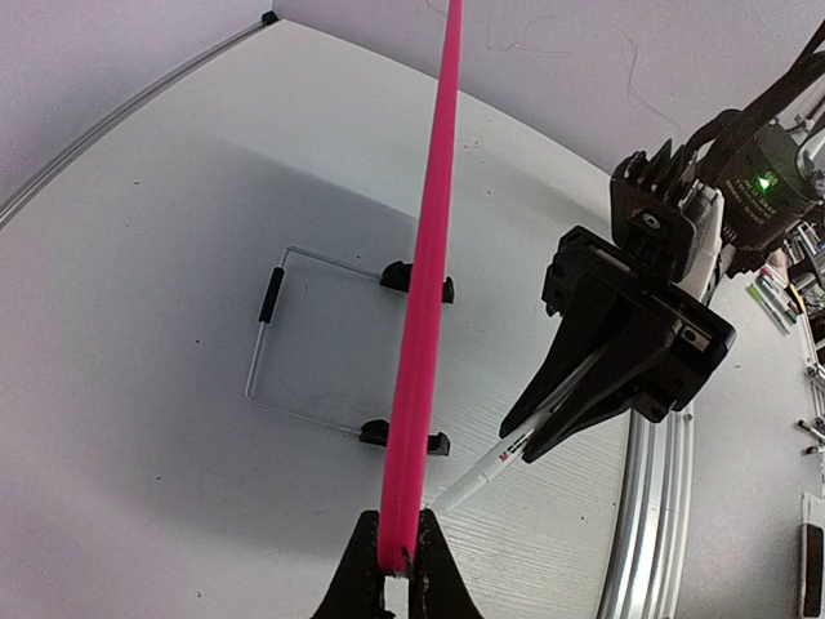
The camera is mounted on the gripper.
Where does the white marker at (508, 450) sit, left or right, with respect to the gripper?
right
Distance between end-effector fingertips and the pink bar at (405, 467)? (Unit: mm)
35 mm
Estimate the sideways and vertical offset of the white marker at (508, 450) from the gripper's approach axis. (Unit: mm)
43 mm right, 39 mm down
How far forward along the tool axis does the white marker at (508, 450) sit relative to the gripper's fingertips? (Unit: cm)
6.3 cm
